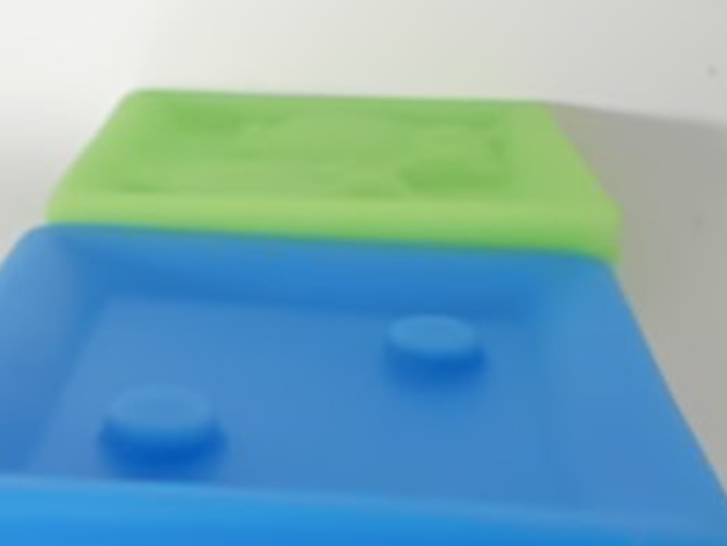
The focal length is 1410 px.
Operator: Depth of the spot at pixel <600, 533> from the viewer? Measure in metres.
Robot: 0.083
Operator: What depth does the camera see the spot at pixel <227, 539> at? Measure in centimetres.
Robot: 8.1
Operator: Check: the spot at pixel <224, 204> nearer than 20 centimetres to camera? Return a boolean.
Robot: True
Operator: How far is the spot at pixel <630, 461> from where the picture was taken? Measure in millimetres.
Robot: 92
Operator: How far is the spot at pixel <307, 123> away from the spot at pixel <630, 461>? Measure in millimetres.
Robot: 84
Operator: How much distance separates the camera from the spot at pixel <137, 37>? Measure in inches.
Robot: 6.9
